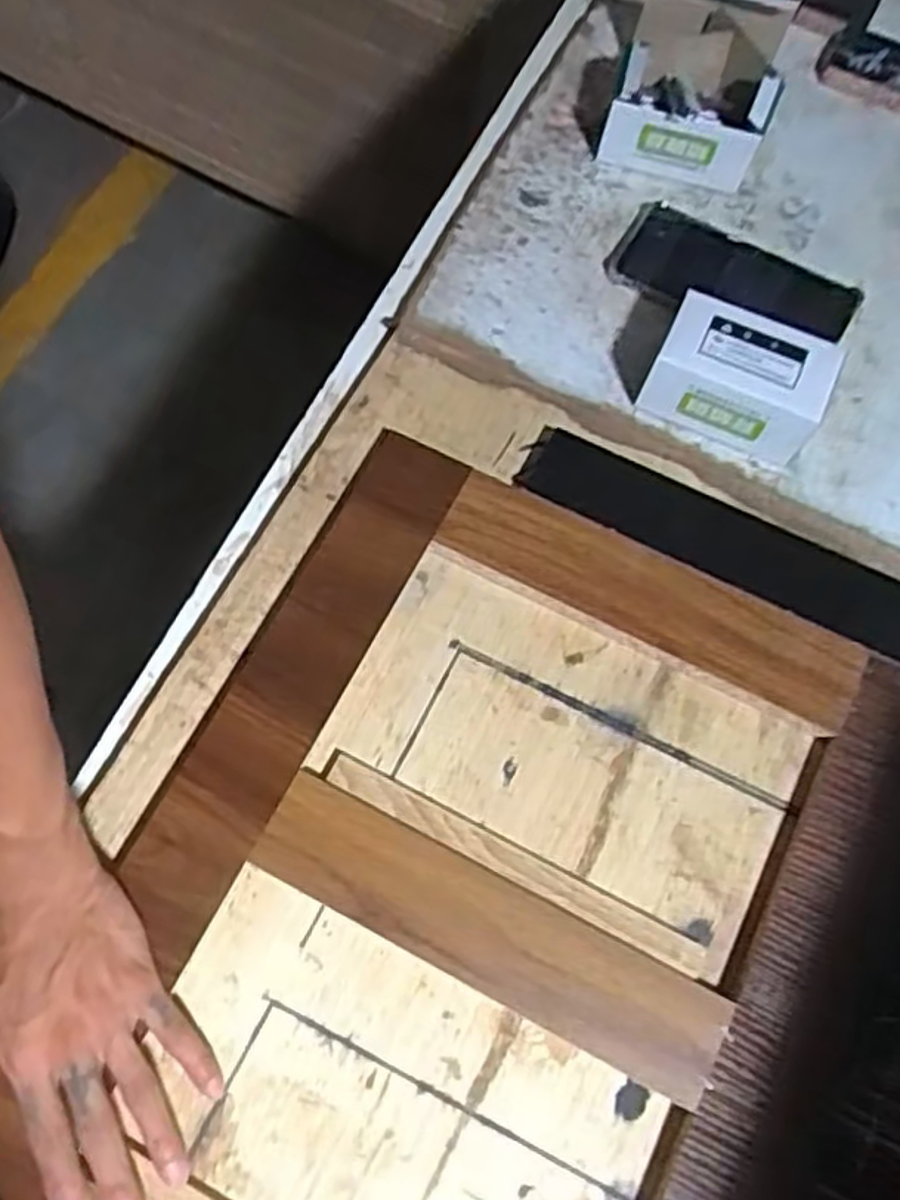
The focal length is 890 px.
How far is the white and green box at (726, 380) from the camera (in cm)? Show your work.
Edge pixels: (661, 344), (824, 412)
True size ≈ 11.6 cm
Size in pixels = √((824 - 661)² + (412 - 344)²) = 177 px
Depth = focal length · true size / size in pixels = 890 · 11.6 / 177 = 58.3 cm
